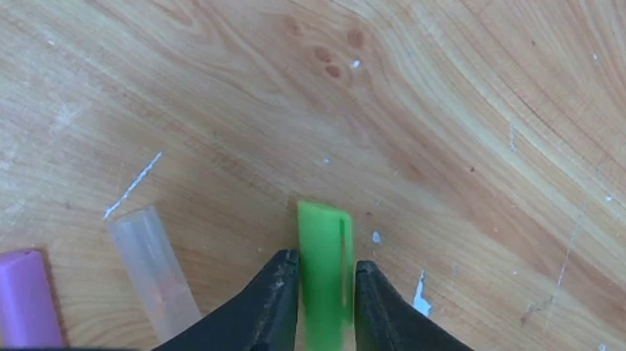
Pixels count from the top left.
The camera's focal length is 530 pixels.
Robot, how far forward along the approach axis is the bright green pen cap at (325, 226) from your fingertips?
0.008 m
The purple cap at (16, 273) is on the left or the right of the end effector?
left
